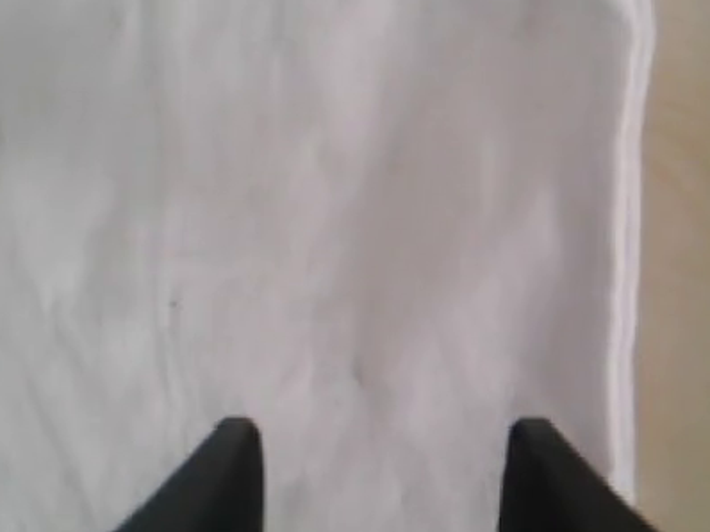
[request] Depth to the spot at (288, 113), please. I need it in mm. A rough figure will do.
[reply] 178mm
[request] quick check: the spot at (245, 307) or the spot at (346, 77) closer to cam?
[reply] the spot at (346, 77)
[request] Which of these two is further from the camera: the spot at (566, 507), the spot at (364, 232)?
[reply] the spot at (364, 232)
